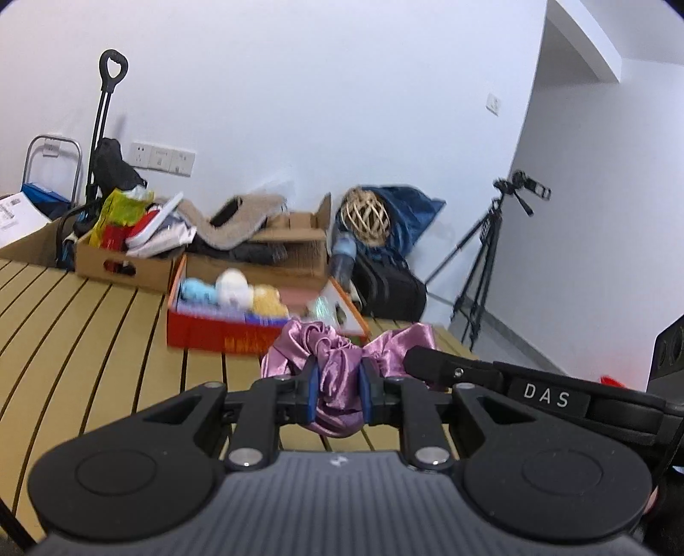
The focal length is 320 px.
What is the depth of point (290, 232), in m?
0.808
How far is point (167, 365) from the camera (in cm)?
39.2
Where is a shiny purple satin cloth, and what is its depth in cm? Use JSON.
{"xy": [338, 412], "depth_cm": 14.1}
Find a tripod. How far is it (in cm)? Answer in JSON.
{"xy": [487, 224], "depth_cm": 124.0}
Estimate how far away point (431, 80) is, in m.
1.110
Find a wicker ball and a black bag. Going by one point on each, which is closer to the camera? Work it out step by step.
Wicker ball: pixel (364, 215), depth ~ 110.8 cm
Black bag: pixel (385, 284), depth ~ 78.0 cm
Comparison: 78.0 < 110.8
Closer to the camera: black bag
